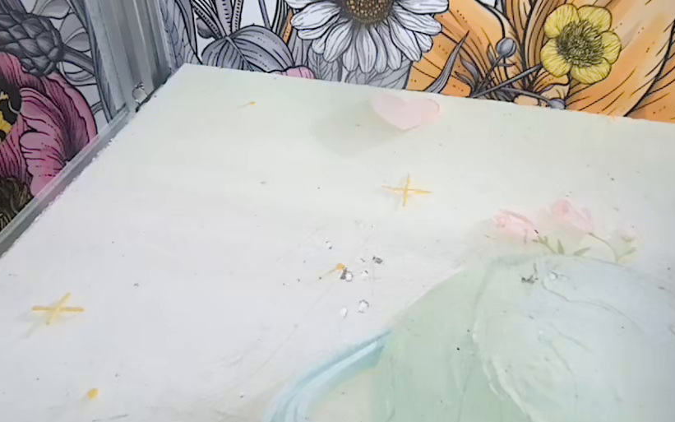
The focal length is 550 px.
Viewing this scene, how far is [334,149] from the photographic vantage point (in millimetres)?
379

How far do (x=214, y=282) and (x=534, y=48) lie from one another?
29.6 cm

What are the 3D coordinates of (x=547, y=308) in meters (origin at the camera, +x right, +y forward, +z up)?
(0.107, 0.270, -0.046)

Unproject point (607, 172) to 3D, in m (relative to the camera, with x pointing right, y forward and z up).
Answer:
(0.181, 0.356, 0.024)

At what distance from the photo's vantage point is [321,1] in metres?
0.44

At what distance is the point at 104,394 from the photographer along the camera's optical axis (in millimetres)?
243

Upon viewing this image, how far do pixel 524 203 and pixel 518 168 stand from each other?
1.42 inches

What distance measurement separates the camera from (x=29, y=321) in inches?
10.76

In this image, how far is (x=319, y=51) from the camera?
468mm

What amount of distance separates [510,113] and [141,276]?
11.07 inches

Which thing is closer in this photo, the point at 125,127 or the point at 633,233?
the point at 633,233

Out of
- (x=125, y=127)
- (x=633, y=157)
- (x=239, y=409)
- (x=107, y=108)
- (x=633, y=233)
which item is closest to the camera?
(x=239, y=409)

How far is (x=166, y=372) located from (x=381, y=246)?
12.4 cm

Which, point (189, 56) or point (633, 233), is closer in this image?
point (633, 233)

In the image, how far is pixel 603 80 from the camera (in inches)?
16.55

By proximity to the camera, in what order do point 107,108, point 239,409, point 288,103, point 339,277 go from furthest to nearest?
1. point 107,108
2. point 288,103
3. point 339,277
4. point 239,409

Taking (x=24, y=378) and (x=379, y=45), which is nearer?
(x=24, y=378)

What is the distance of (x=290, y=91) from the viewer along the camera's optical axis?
0.44 meters

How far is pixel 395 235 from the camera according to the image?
1.028ft

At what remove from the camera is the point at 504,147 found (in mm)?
379

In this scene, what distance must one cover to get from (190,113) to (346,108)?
0.369 ft

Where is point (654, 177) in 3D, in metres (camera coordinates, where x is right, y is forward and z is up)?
(0.212, 0.351, 0.021)

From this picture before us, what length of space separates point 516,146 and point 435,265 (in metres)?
0.13
